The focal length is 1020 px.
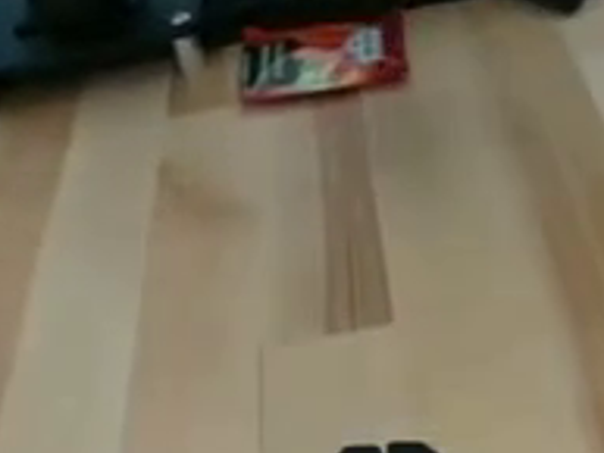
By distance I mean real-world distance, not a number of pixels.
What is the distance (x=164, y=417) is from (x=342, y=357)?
0.193 ft

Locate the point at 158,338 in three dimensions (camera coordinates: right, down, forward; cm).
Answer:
(-4.9, 3.9, 34.3)

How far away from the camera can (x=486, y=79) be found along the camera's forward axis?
1.428 feet

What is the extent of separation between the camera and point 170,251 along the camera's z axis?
0.381 meters

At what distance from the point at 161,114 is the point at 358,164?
10.9cm

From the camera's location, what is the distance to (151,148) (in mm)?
443

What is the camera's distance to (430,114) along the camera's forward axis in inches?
16.66

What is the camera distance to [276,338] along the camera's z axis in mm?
331

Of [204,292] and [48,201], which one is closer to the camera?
[204,292]

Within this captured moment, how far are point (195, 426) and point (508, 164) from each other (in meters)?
0.159

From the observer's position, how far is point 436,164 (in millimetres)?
394

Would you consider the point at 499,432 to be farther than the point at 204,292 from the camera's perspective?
No

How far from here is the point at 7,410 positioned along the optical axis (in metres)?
0.328

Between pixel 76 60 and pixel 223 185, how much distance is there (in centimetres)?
12.6

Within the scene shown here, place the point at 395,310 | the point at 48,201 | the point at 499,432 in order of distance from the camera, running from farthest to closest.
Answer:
the point at 48,201, the point at 395,310, the point at 499,432

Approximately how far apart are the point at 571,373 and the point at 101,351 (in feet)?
0.509

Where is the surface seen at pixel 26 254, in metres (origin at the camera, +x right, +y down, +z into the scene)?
(-0.108, 0.012, 0.398)

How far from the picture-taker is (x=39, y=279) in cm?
38.3

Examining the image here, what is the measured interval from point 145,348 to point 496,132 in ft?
0.536

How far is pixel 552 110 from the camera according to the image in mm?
408

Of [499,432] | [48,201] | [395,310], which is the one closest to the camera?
[499,432]

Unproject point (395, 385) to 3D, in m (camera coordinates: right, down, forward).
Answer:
(0.028, 0.049, 0.305)
